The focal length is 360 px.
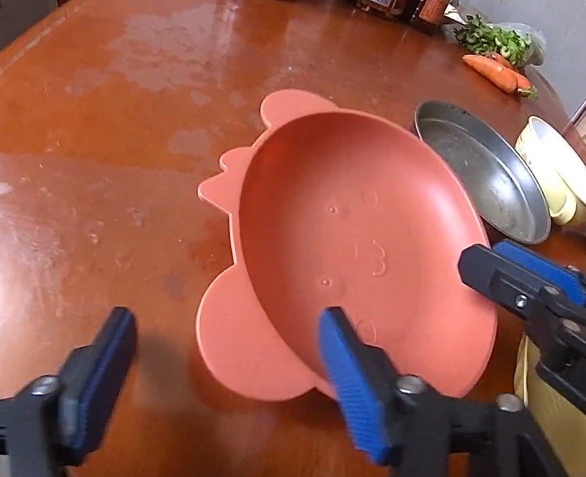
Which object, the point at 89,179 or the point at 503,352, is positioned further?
the point at 503,352

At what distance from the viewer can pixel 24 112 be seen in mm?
155

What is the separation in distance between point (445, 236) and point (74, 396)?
0.598 feet

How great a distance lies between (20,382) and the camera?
0.094 metres

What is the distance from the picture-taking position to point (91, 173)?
5.93 inches

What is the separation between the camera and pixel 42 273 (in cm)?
11.8

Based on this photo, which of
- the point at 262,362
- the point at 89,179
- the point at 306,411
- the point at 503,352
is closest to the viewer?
the point at 262,362

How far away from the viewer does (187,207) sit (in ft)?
0.522

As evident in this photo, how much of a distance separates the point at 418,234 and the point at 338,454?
0.117m

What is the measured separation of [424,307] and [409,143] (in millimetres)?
92

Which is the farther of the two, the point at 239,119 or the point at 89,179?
the point at 239,119

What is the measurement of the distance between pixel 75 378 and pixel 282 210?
0.114 metres

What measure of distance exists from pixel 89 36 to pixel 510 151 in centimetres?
36.3

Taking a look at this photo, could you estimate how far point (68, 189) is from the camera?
0.465ft

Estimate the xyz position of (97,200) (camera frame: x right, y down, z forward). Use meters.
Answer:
(-0.088, -0.017, 0.145)

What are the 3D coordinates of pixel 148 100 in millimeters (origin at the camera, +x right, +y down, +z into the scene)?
(-84, -82, 190)

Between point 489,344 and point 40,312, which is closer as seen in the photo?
point 40,312

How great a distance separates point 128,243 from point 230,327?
64 millimetres

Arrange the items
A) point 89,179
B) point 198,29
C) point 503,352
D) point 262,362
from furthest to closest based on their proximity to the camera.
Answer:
point 198,29 → point 503,352 → point 89,179 → point 262,362

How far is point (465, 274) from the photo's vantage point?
0.148m

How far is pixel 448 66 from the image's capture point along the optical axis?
39.6 centimetres

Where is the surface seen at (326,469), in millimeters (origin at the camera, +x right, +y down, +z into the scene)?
(16, 88, 118)

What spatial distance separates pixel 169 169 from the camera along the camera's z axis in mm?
167
